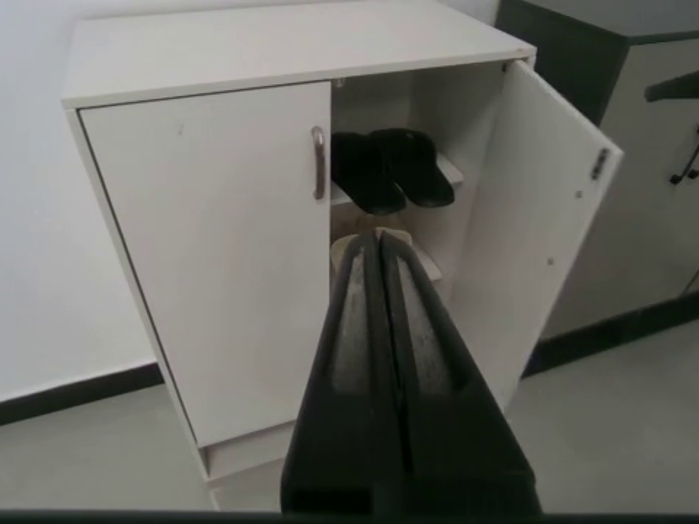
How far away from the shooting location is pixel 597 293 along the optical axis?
1149 millimetres

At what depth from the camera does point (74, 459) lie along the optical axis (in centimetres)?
94.5

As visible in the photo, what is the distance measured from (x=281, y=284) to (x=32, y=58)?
0.446 m

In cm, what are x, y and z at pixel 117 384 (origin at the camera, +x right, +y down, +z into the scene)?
(-51.1, 27.2, 103.1)

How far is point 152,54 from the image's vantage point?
1.714 feet

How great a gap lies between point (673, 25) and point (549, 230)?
0.418 meters

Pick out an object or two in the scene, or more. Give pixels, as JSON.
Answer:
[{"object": "white slippers", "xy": [344, 255]}]

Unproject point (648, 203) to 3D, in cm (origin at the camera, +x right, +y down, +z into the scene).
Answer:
(60.2, -11.8, 96.5)

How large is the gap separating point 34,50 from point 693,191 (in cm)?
119.5

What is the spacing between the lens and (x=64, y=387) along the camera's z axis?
38.78 inches

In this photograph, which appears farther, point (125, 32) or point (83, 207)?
point (83, 207)

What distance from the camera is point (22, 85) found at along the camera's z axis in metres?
0.635

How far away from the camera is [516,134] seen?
63.0cm

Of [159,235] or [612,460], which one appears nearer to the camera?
[159,235]

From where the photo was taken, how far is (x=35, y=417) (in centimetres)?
99.9

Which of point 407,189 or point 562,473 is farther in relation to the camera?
point 562,473

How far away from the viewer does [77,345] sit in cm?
94.2

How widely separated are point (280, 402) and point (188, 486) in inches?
11.24
